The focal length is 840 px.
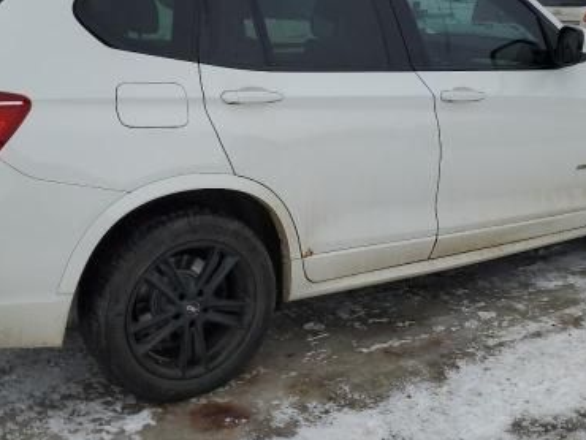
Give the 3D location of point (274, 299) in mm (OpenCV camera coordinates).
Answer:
(-76, 327, 3486)

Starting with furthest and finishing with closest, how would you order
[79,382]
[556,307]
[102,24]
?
1. [556,307]
2. [79,382]
3. [102,24]

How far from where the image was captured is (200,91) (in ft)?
10.1

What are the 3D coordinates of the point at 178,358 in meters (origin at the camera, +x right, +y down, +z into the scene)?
(-0.45, 0.54, 3.30)

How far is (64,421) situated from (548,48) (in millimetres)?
2781

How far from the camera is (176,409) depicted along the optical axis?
3312mm

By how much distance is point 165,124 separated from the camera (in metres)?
3.00

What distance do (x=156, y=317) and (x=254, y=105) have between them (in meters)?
0.88

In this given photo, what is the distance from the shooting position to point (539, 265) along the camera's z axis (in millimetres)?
4863

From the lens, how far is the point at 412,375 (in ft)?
11.7

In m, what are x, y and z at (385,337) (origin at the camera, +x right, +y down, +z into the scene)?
(0.42, 0.54, 3.90)

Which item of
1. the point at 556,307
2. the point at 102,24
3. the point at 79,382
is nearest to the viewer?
the point at 102,24

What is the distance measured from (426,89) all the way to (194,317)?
4.54ft

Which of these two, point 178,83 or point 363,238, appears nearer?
point 178,83

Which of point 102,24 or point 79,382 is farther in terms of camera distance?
point 79,382

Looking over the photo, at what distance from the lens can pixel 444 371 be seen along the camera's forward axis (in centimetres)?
359

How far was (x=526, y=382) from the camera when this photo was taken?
11.4 feet

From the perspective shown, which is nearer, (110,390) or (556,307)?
(110,390)

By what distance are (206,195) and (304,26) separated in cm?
81

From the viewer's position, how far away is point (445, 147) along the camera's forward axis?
3.68m

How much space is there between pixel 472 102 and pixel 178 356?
1.69 metres

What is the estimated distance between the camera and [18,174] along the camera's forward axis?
279cm

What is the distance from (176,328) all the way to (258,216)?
567 millimetres
